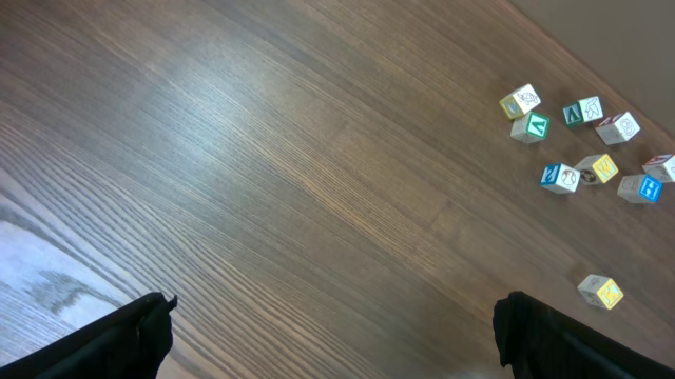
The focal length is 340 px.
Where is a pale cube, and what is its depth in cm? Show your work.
Location: (559, 180)
Endpoints: (555, 191), (566, 165)
Size in the image = sqrt((566 - 555)**2 + (191 - 165)**2) = 28 px
Actual size ~ 3.7 cm
Depth = focal length * actual size / size in the image = 340 * 3.7 / 28 = 44.9 cm
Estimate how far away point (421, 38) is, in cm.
46.2
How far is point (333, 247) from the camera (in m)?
0.421
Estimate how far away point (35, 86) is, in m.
0.385
